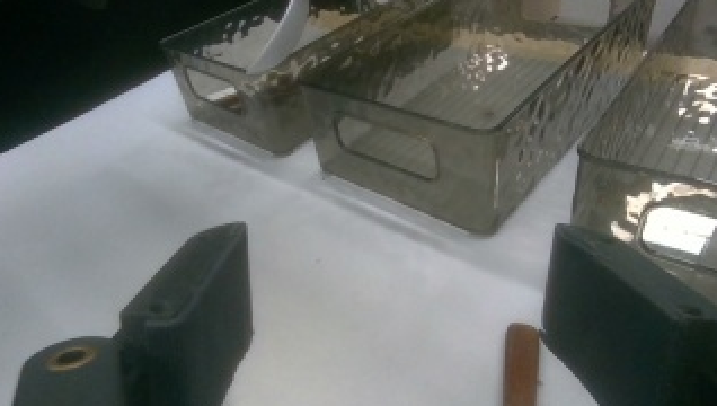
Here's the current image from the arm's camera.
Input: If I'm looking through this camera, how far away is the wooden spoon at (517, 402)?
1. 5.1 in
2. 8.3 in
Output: 2.
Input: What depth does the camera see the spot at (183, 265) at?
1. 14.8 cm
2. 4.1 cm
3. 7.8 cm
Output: 3.
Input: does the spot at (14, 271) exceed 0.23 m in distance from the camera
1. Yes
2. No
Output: 1.
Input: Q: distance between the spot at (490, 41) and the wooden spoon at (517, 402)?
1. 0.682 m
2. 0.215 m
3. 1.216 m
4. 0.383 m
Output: 4.
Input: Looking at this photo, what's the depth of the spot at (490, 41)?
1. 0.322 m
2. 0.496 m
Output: 2.
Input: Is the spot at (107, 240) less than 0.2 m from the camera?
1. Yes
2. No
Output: 2.
